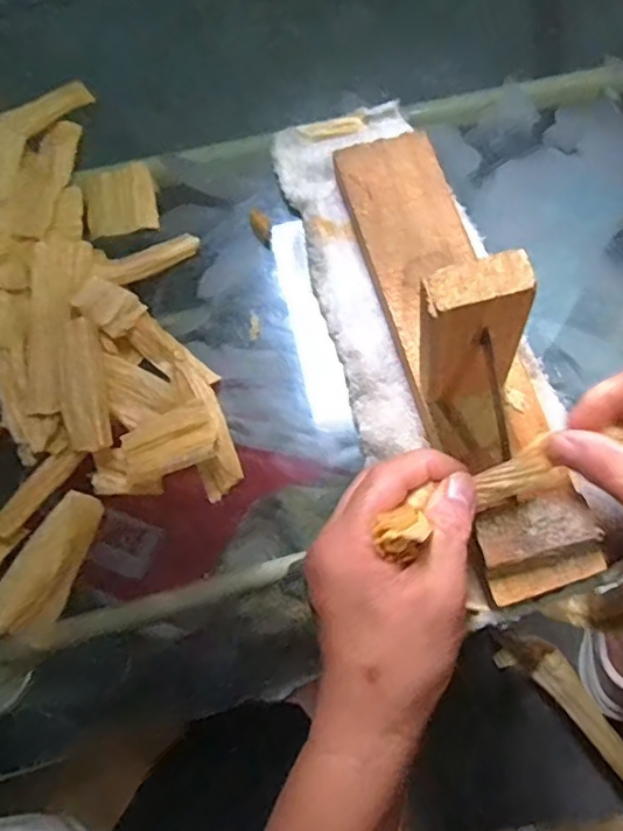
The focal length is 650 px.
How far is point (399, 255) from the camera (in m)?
0.281
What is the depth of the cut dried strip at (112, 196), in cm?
40.1
